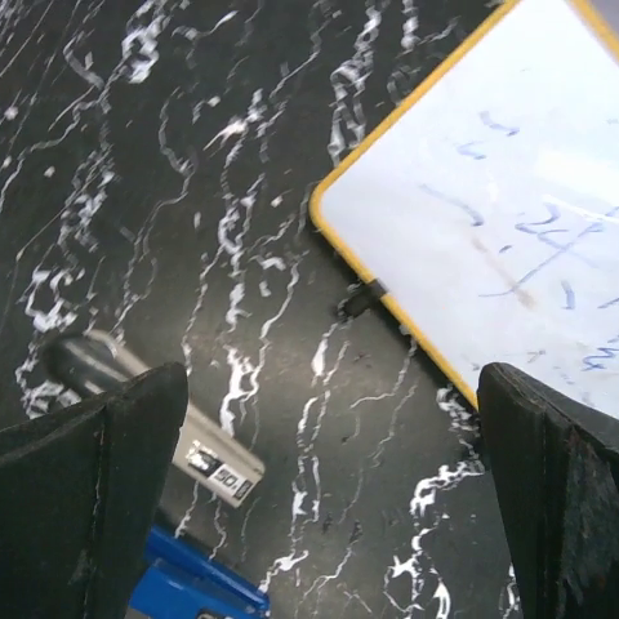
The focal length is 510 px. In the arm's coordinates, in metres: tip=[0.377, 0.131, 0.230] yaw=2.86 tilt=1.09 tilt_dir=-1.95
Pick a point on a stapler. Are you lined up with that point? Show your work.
Stapler: at (89, 361)
Where the gripper would land, going straight down: (282, 399)
Offset right in the image ≈ -0.111 m
Offset up in the image ≈ 0.017 m
Image right, in the arm's axes = (cos(yaw), sin(yaw)) = (cos(2.86), sin(2.86)) = (-0.961, 0.278)
Image up, in the arm's axes = (-sin(yaw), cos(yaw)) = (-0.278, -0.961)
Move = offset right × image right + offset up × image up = -0.111 × (-0.961, 0.278) + 0.017 × (-0.278, -0.961) = (0.102, -0.047) m
Goal = tip + move = (0.377, 0.131) + (0.102, -0.047) = (0.479, 0.084) m
Distance to move = √(0.102² + (-0.047)²) = 0.112 m
Lined up (within 0.02 m)? 0.112 ≥ 0.02, so no
